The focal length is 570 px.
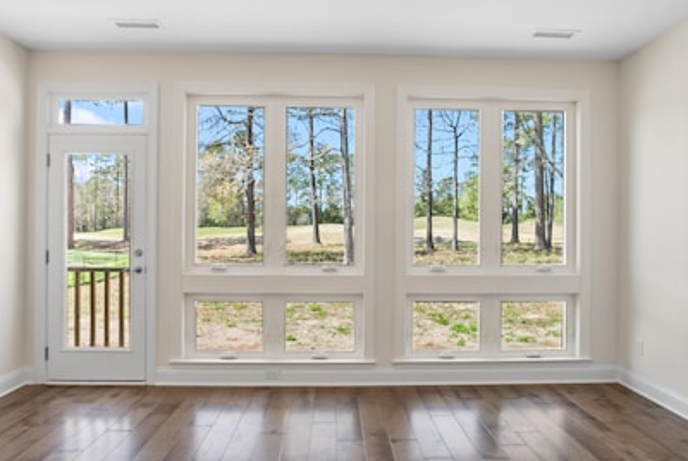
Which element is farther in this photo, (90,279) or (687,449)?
(90,279)

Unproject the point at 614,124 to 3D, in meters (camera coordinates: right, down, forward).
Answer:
(2.33, -0.91, 4.92)

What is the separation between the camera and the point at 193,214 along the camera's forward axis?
4.86 metres

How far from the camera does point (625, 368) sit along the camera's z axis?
475cm

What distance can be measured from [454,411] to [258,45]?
3.15m

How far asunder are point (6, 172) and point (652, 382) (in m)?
5.24

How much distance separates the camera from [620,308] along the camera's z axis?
191 inches

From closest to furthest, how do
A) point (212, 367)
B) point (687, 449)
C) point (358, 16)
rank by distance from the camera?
point (687, 449), point (358, 16), point (212, 367)

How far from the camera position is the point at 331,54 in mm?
4760

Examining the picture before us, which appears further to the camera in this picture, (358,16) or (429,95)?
(429,95)

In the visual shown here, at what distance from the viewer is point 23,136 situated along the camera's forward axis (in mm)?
4702

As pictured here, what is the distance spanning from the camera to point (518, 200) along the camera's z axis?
4982 millimetres

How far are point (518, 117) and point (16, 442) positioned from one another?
444cm

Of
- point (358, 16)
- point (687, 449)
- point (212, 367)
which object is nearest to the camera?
point (687, 449)

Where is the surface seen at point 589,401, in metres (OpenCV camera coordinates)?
(1.84, 1.29, 4.27)

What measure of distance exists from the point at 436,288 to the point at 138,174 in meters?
2.65

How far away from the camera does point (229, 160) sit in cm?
489

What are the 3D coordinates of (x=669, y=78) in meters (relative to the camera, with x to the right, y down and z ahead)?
(2.39, -1.11, 4.21)

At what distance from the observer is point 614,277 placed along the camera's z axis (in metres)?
4.89

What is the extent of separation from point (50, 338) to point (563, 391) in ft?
13.8

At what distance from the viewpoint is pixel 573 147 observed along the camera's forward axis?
16.3ft

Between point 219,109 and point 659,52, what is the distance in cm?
350

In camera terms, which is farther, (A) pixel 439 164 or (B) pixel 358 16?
(A) pixel 439 164
